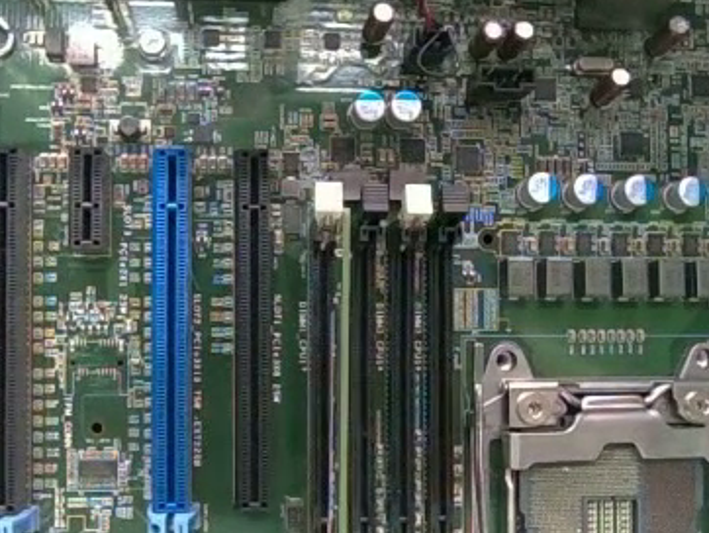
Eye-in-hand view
Is the gap between the camera and the spot at (10, 138) smaller than 10 centimeters? -> No.
Depth reading at the spot at (259, 202), in centimetres? Tell me briefly. -> That's 20.0 centimeters.
Tell me the distance between the camera and the spot at (355, 161). [centimetres] Tell me briefly. -> It's 20.9 centimeters away.
Estimate depth: the spot at (318, 48). [centimetres] Tell me briefly. -> It's roughly 21.1 centimeters from the lens.
